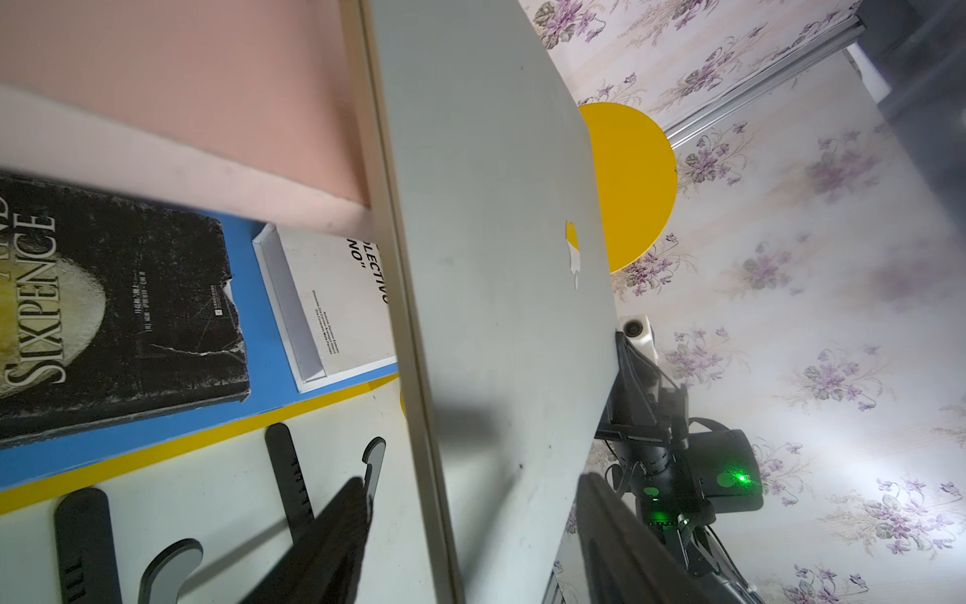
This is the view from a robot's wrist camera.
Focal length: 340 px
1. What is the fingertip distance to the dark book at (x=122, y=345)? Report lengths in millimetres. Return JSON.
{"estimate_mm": 265}
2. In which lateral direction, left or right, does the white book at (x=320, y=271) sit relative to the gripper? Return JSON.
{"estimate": "left"}
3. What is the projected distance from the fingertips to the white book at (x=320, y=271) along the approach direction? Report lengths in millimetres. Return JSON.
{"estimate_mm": 265}
